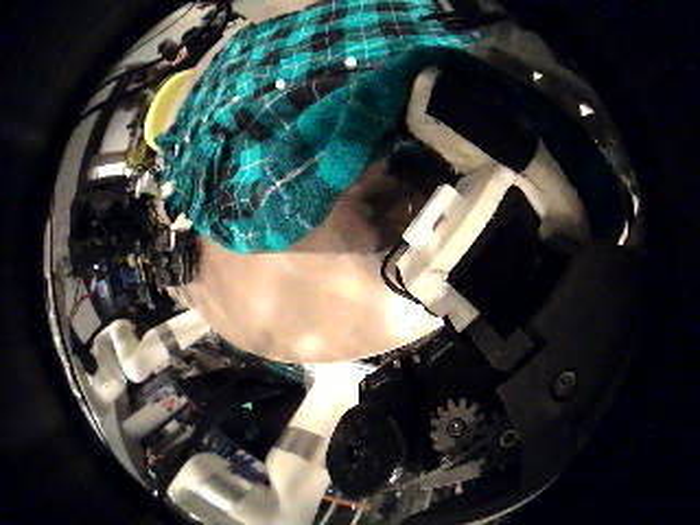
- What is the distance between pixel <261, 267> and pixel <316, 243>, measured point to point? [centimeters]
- Straight line: 8.3 centimeters.
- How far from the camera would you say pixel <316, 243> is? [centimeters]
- Looks like 15.7 centimeters.
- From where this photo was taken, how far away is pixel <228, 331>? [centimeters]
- About 25.6 centimeters from the camera.
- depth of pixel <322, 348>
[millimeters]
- Estimated at 185 millimeters.
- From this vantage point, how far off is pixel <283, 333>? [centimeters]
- It's roughly 20.1 centimeters from the lens.
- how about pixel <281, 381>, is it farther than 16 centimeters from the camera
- Yep
